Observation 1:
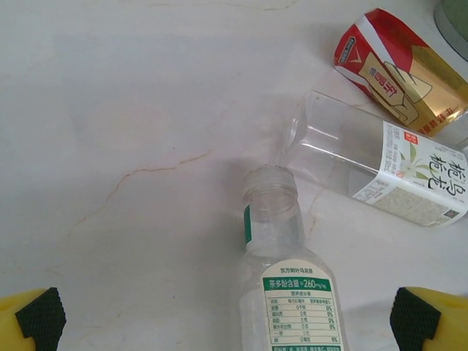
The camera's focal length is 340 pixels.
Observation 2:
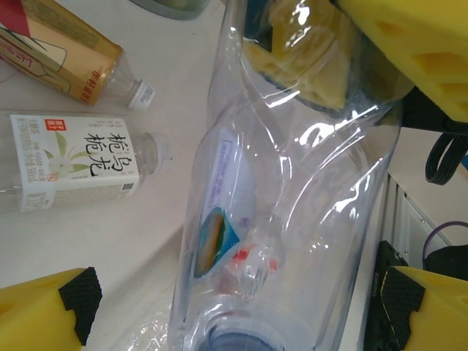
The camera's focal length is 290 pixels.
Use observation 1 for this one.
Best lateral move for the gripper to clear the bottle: left.
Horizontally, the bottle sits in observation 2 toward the left.
